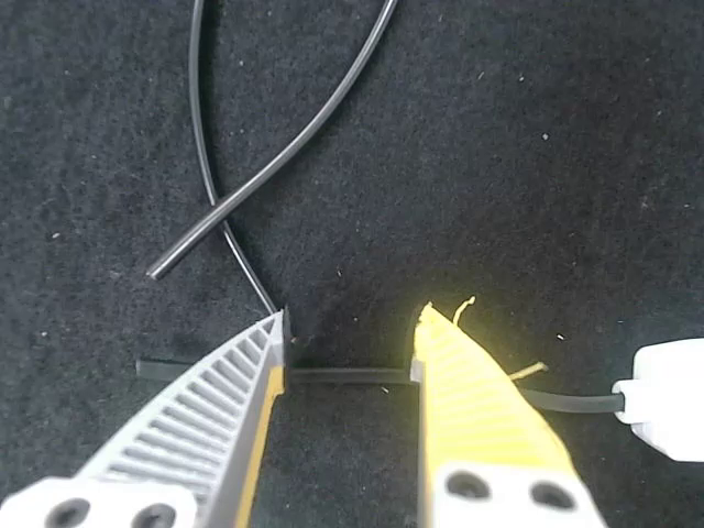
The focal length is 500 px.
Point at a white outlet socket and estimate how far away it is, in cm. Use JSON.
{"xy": [666, 396], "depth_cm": 13.6}
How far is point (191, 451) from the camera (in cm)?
8.2
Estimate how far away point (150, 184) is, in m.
0.138
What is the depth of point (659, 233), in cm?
14.6
